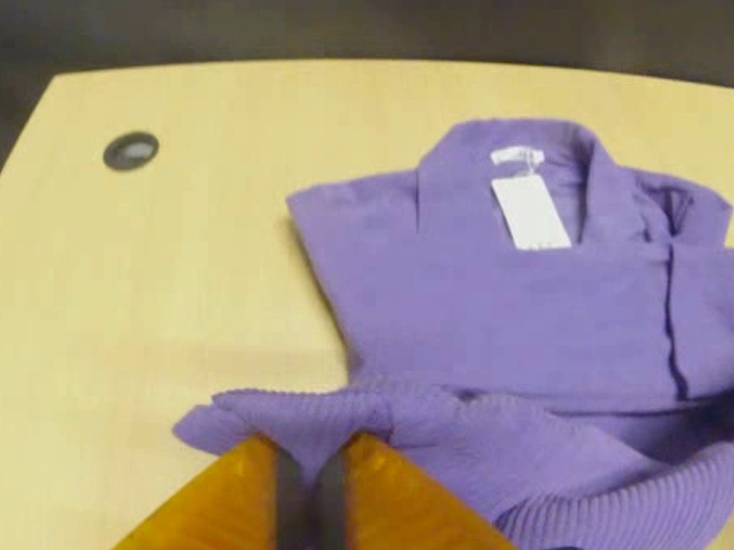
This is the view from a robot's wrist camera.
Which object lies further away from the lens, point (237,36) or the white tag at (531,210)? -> point (237,36)
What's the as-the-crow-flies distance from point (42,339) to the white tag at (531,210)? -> about 42.3cm
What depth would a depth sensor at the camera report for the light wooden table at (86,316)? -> about 36.6cm
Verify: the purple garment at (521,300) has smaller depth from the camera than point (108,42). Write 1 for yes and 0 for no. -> 1
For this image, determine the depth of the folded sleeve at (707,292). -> about 36.1cm
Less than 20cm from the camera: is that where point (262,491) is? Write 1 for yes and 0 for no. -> 1
